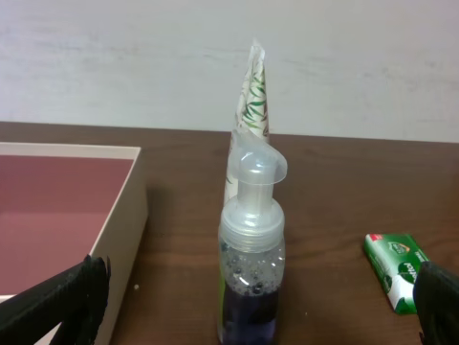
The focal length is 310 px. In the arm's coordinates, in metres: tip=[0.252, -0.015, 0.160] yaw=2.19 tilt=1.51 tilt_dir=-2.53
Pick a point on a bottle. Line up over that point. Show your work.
Bottle: at (251, 229)
Going straight down, the gripper lands: below the image
Offset right in the image ≈ -0.004 m
Offset up in the image ≈ 0.079 m
Image right, in the arm's axes = (cos(yaw), sin(yaw)) = (cos(2.19), sin(2.19)) = (-0.580, 0.814)
Image up, in the arm's axes = (-sin(yaw), cos(yaw)) = (-0.814, -0.580)
Move = offset right * image right + offset up * image up = -0.004 * (-0.580, 0.814) + 0.079 * (-0.814, -0.580) = (-0.062, -0.049) m
New position = tip + move = (0.252, -0.015) + (-0.062, -0.049) = (0.190, -0.064) m
Distance to move = sqrt((-0.062)^2 + (-0.049)^2) = 0.079 m
Lined up to begin with (within 0.02 m)? 0.079 >= 0.02, so no
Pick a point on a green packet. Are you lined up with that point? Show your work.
Green packet: at (393, 252)
Going straight down, the gripper lands: below the image
Offset right in the image ≈ 0.144 m
Offset up in the image ≈ 0.176 m
Image right, in the arm's axes = (cos(yaw), sin(yaw)) = (cos(2.19), sin(2.19)) = (-0.580, 0.814)
Image up, in the arm's axes = (-sin(yaw), cos(yaw)) = (-0.814, -0.580)
Move = offset right * image right + offset up * image up = 0.144 * (-0.580, 0.814) + 0.176 * (-0.814, -0.580) = (-0.227, 0.015) m
New position = tip + move = (0.252, -0.015) + (-0.227, 0.015) = (0.025, 0.000) m
Distance to move = sqrt((-0.227)^2 + 0.015^2) = 0.227 m
Lined up (within 0.02 m)? 0.227 >= 0.02, so no
